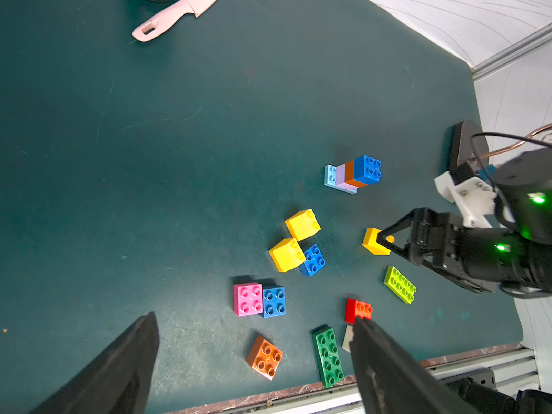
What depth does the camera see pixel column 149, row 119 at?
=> I'd say 26.4 cm.
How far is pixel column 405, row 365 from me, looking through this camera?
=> It's roughly 7.2 cm from the lens.
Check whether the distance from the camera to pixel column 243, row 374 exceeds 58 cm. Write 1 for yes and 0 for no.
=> 0
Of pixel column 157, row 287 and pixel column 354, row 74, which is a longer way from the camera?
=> Pixel column 354, row 74 is deeper.
